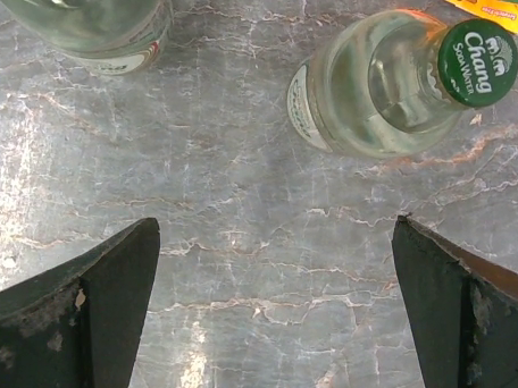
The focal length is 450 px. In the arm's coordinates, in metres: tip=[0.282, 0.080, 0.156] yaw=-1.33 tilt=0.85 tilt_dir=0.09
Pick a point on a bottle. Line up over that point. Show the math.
Bottle: pixel (390, 86)
Going straight down, the gripper lands at: (237, 193)
Gap right in the picture ≈ 0.043 m
Gap up in the picture ≈ 0.050 m
Picture right, in the arm's axes = (cos(yaw), sin(yaw)) = (cos(-1.33), sin(-1.33)) = (0.238, -0.971)
Picture up, in the arm's axes = (-sin(yaw), cos(yaw)) = (0.971, 0.238)
Move = gap right × picture right + gap up × picture up = 0.043 × (0.238, -0.971) + 0.050 × (0.971, 0.238) = (0.059, -0.030) m
Goal = tip + move = (0.282, 0.080) + (0.059, -0.030) = (0.341, 0.050) m
Distance to move = √(0.059² + (-0.030)²) = 0.066 m
Lined up already (within 0.02 m)? 0.066 ≥ 0.02, so no
